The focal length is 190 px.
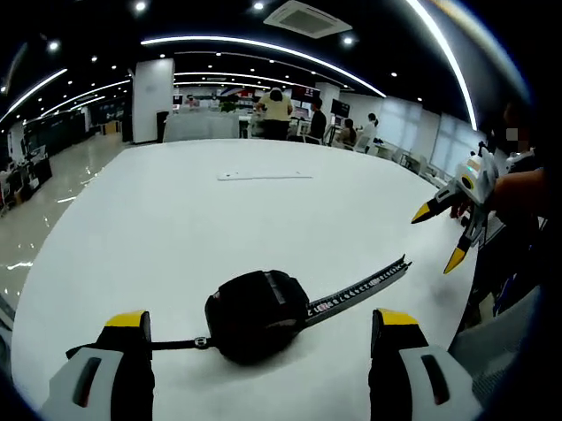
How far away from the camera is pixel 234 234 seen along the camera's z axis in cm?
29.0

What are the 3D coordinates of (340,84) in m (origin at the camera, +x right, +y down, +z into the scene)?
(2.244, -4.707, 5.590)

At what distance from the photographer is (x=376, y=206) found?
0.462 metres

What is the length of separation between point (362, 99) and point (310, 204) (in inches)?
291.24

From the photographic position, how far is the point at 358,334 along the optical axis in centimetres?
16.9

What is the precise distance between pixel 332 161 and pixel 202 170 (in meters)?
0.538

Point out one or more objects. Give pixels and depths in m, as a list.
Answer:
- thin black strap (174, 343): 0.130 m
- tape measure (257, 313): 0.115 m

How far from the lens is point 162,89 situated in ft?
11.474

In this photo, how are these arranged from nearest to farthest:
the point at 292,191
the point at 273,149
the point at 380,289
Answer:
the point at 380,289, the point at 292,191, the point at 273,149

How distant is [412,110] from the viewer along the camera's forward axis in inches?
167.81

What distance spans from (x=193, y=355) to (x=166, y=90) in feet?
18.602

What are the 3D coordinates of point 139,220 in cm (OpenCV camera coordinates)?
(-26.3, 1.5, 27.7)

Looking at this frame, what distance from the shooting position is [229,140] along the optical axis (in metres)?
0.887

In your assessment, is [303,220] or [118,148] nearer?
[303,220]

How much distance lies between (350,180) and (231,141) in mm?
600

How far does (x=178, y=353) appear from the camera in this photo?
12.3 centimetres

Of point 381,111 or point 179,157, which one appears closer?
point 179,157

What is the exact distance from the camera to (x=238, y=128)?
1052 millimetres
